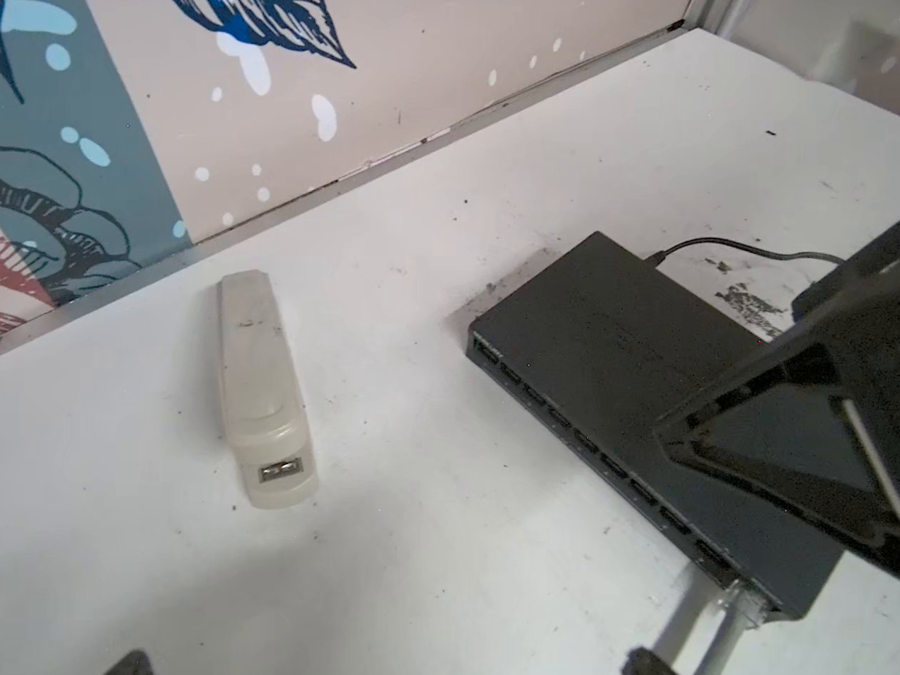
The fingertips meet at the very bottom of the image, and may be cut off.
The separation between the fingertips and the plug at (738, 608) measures 168 millimeters.
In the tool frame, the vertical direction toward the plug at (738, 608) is down.
